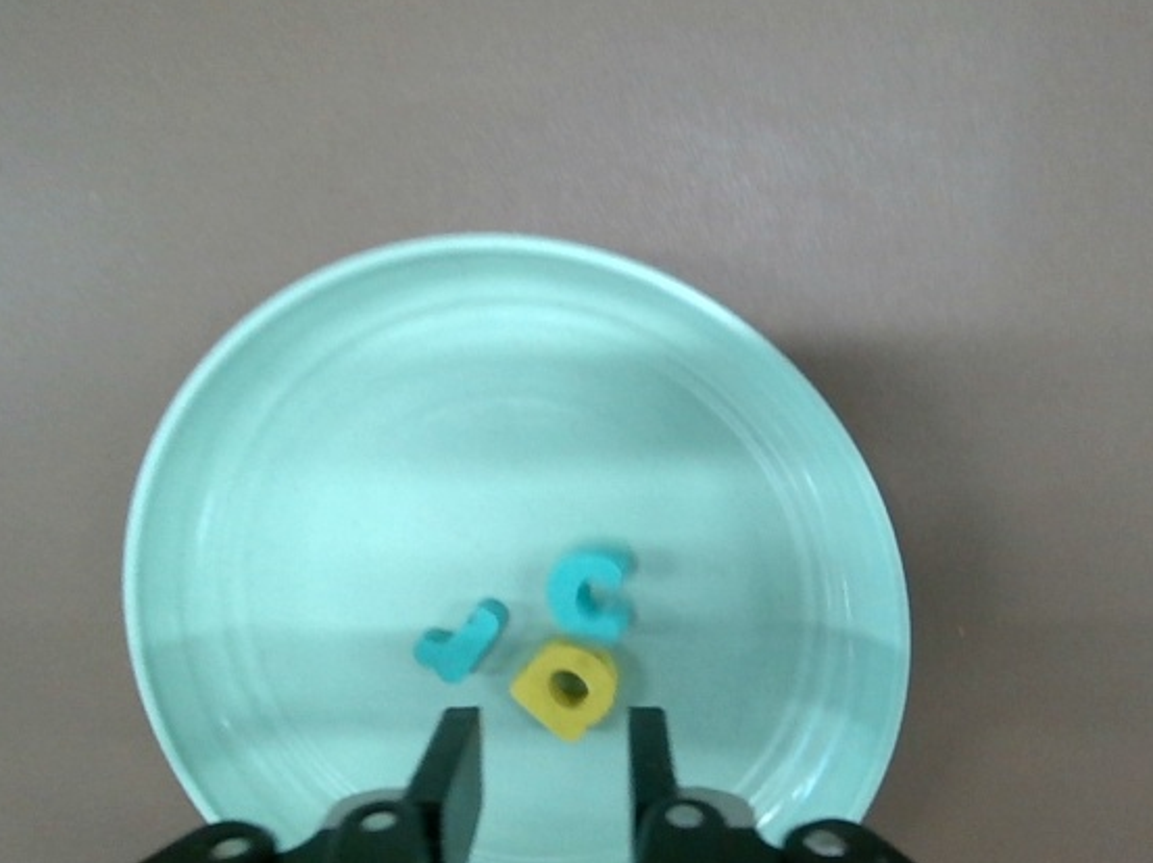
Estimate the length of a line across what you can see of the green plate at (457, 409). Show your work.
True size ≈ 18.8 cm
Opposite edges: (164, 744), (841, 425)
Apparent size = √((841 - 164)² + (744 - 425)²) = 748 px
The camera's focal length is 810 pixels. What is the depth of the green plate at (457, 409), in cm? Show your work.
Depth = focal length × true size / apparent size = 810 × 18.8 / 748 = 20.4 cm
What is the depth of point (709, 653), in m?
0.21
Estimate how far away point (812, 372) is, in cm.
20.1
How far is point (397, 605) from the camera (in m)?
0.21
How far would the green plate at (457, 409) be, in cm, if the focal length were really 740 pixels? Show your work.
Depth = focal length × true size / apparent size = 740 × 18.8 / 748 = 18.6 cm
